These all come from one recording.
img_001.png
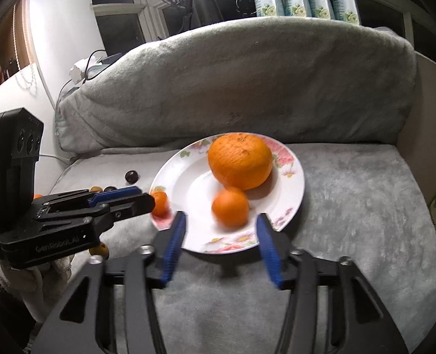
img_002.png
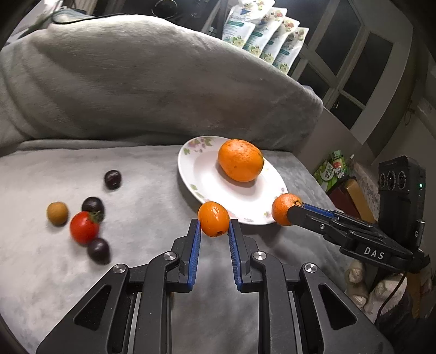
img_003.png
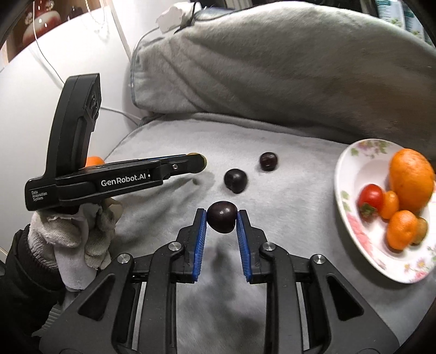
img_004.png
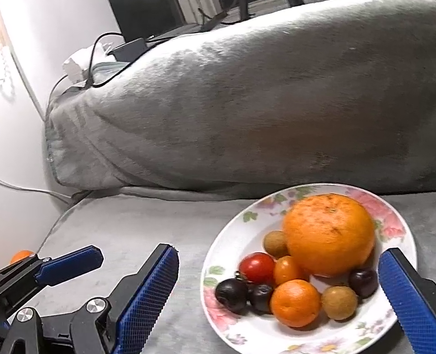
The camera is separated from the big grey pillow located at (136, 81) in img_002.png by 169 mm.
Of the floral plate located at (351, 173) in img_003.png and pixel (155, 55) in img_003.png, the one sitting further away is pixel (155, 55) in img_003.png.
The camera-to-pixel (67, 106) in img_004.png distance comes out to 450 mm.
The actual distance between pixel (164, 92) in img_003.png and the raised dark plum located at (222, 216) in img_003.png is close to 329 mm.
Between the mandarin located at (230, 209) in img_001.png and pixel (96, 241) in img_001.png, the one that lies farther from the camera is the mandarin located at (230, 209) in img_001.png.
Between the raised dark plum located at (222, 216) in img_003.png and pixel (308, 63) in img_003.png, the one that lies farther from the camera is pixel (308, 63) in img_003.png.
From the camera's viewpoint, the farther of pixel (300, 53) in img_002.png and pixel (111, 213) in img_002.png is pixel (300, 53) in img_002.png.
